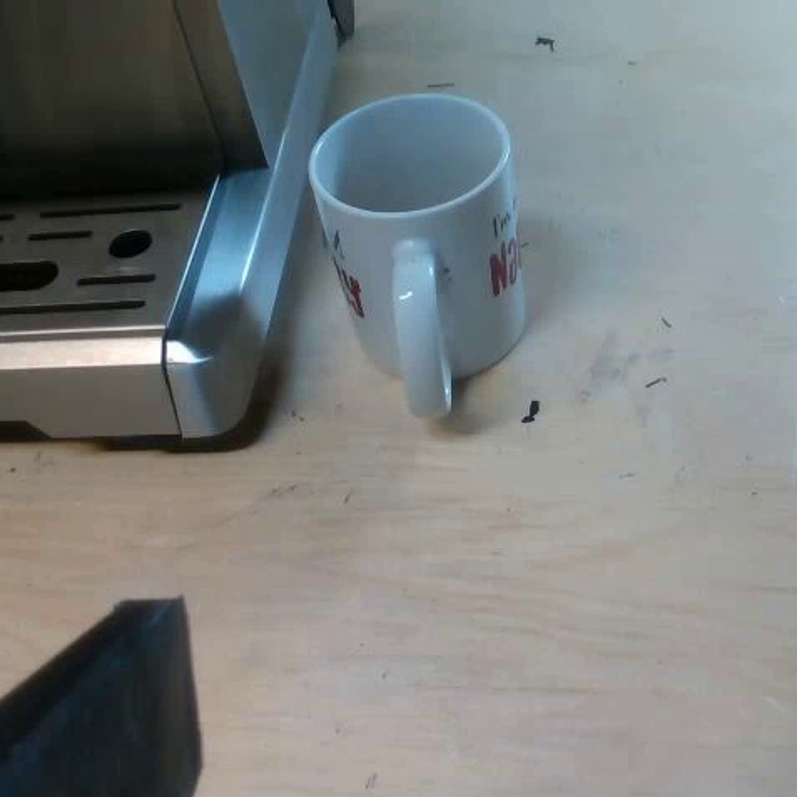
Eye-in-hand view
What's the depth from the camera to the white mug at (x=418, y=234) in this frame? roughly 15.4 inches
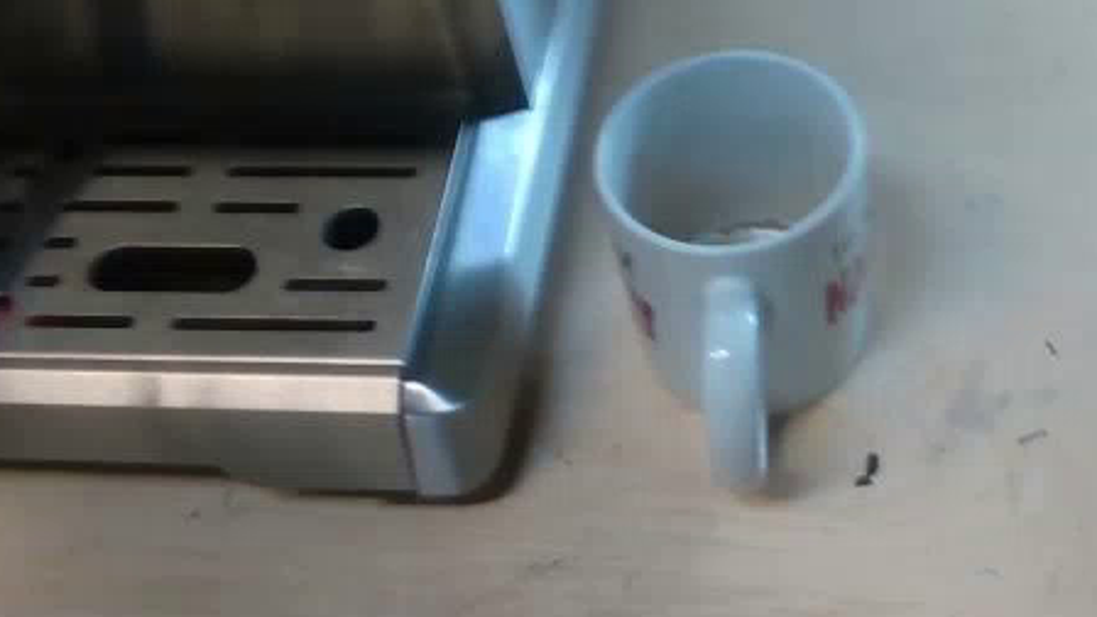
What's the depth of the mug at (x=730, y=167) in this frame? roughly 20.1 inches
